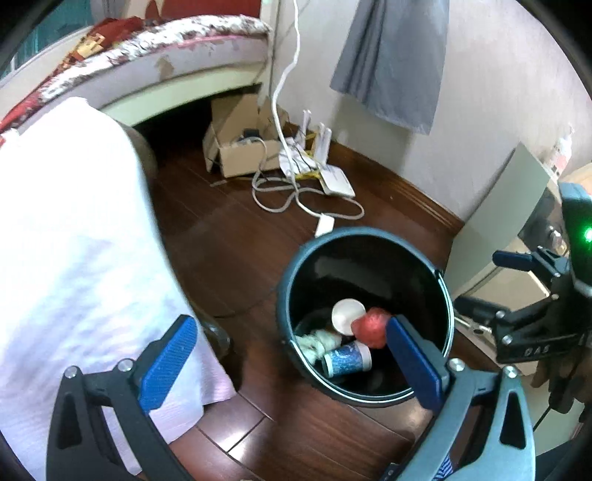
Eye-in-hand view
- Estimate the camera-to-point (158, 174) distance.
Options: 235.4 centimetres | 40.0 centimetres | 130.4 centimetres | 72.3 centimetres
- 72.3 centimetres
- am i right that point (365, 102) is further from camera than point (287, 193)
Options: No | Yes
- No
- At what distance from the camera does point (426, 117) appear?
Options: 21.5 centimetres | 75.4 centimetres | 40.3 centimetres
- 40.3 centimetres
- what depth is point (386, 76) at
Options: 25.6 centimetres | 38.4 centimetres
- 38.4 centimetres
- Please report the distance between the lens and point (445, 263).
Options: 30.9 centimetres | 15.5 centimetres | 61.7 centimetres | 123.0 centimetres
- 61.7 centimetres
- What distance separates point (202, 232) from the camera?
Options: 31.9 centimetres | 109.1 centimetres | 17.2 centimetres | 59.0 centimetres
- 59.0 centimetres
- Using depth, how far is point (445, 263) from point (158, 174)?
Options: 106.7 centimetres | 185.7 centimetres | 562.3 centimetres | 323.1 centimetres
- 106.7 centimetres
